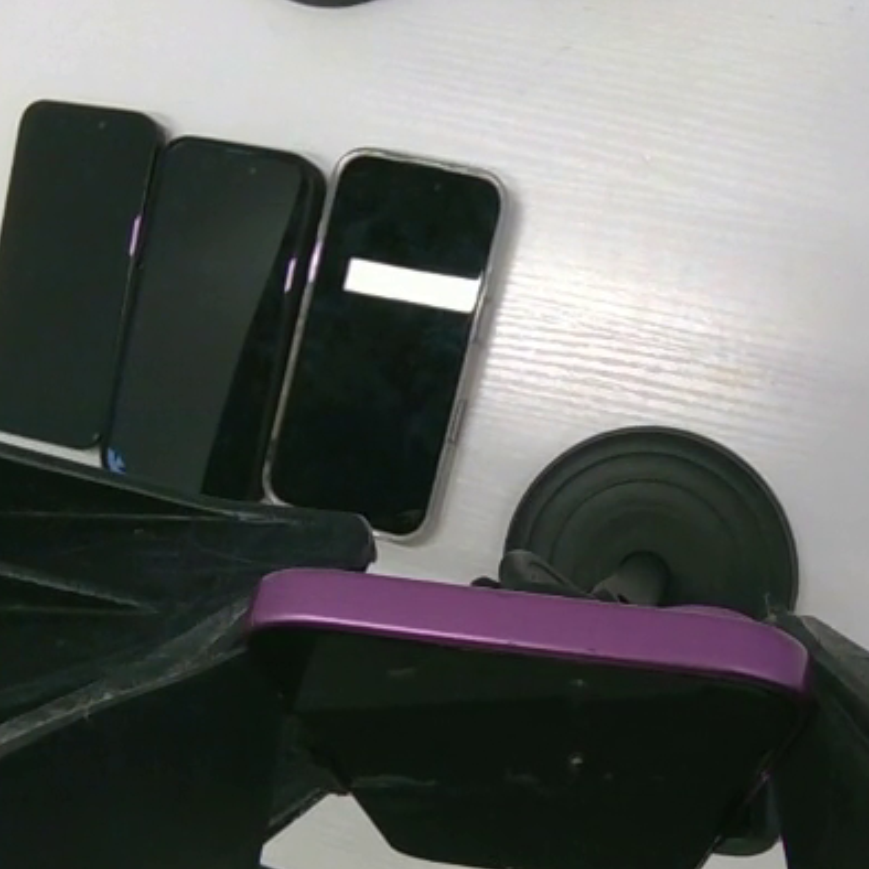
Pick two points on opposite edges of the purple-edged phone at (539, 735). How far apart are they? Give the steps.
True size ≈ 6.6 cm
Edge pixels: (293, 708), (771, 761)
Apparent size = √((771 − 293)² + (761 − 708)²) = 481 px
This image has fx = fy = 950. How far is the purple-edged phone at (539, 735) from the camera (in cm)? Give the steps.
Distance from the camera = focal length × true size ÷ apparent size = 950 × 6.6 ÷ 481 = 13.0 cm
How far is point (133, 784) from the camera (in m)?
0.087
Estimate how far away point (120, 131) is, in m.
0.406
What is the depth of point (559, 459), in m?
0.376
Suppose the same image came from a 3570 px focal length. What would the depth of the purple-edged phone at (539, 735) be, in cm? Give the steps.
Distance from the camera = focal length × true size ÷ apparent size = 3570 × 6.6 ÷ 481 = 49.0 cm
